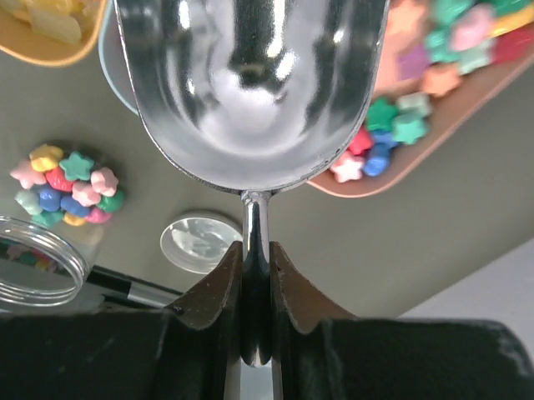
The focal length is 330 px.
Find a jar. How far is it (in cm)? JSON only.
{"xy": [48, 247], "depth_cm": 20.7}
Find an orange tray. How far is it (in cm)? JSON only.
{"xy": [32, 47], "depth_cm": 18.0}
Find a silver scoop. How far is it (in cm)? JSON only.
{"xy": [253, 89], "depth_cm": 9.8}
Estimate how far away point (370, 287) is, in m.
0.40
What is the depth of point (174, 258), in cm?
34.8
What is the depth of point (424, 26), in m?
0.19
